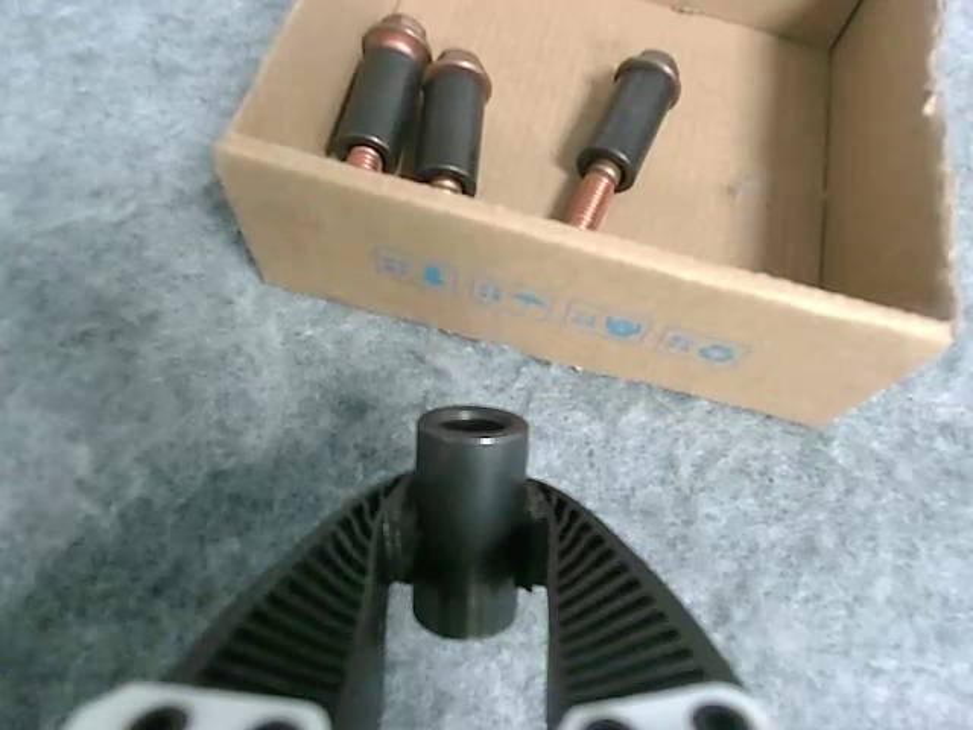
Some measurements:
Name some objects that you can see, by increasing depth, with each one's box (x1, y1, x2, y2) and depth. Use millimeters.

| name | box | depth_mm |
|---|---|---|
| copper bolt with black sleeve | [328, 14, 432, 172] | 190 |
| copper bolt with black sleeve | [415, 49, 493, 196] | 192 |
| cardboard box | [216, 0, 956, 424] | 202 |
| copper bolt with black sleeve | [564, 50, 681, 230] | 202 |

